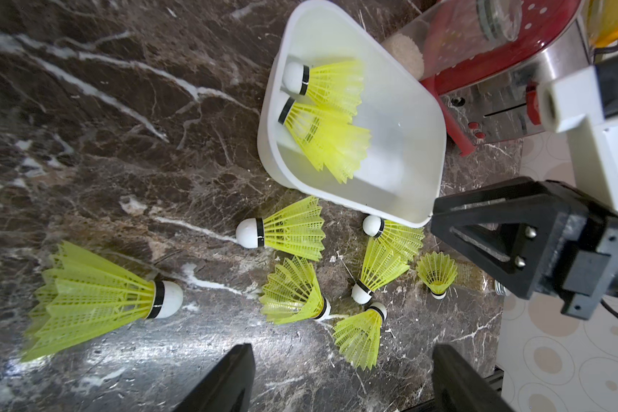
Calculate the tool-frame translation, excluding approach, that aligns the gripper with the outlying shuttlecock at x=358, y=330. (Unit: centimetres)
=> 2.2 cm to the right / 17.1 cm down
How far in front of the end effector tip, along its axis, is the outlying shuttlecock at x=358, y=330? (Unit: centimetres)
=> approx. 15.3 cm
